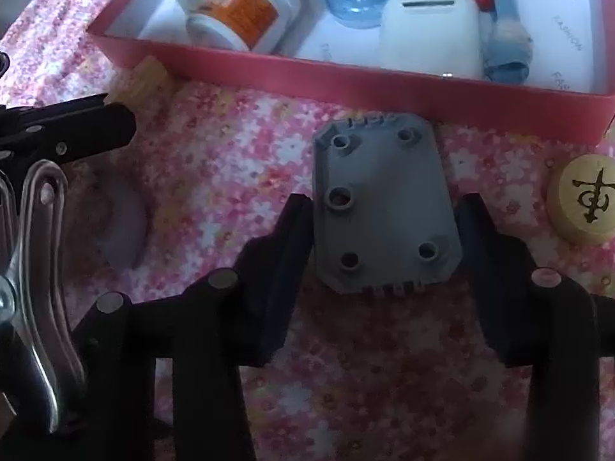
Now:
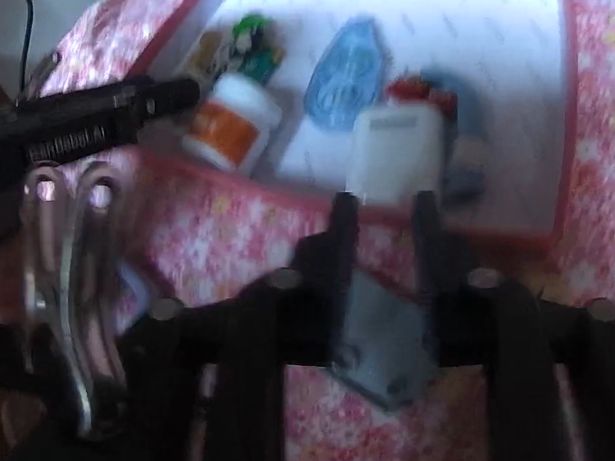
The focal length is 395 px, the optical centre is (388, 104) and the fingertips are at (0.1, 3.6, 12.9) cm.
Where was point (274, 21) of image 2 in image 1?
out of view
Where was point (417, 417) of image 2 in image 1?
[464, 340]
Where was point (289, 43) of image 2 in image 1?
out of view
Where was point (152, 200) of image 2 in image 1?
[144, 105]
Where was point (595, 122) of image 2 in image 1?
out of view
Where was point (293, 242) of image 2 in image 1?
[308, 135]
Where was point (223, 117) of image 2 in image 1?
out of view
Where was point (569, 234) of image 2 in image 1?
out of view
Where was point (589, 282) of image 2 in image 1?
out of view
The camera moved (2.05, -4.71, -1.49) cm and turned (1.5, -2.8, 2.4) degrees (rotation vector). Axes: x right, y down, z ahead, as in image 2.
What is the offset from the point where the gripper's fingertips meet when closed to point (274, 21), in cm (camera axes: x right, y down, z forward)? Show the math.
In image 1: out of view, so can't triangulate
Depth by eye ≈ 27.6 cm
Right of the camera ≈ -8.3 cm
Down from the camera ≈ -6.1 cm
Offset = (right, down, depth) - fingertips = (-8.3, -6.1, 27.6) - (0.1, 3.6, 12.9) = (-8.4, -9.7, 14.7) cm
Would the fingertips close on that exact spot? no
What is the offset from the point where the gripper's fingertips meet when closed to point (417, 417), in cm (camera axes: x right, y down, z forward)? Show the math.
In image 1: (464, 340)
Lens distortion: noticeable, but triangulation still works here
Without the rotation = (464, 340) rotated by (-1.5, 2.8, -2.4) degrees = (496, 353)
Disparity in x = 496 - 417 = 79 px
Pixels from centre = 496 - 388 = 108 px
Depth = (focal length × move right - pixels from centre × move ahead) / disparity = (395 × 2.05 - 108 × (-1.49)) / 79 = (809.75 - (-160.92)) / 79 = 970.67 / 79 = 12.3 cm
Right of the camera ≈ 1.2 cm
Down from the camera ≈ 12.8 cm
Offset = (right, down, depth) - fingertips = (1.2, 12.8, 12.3) - (0.1, 3.6, 12.9) = (1.1, 9.2, -0.6) cm
Would the fingertips close on that exact spot? no
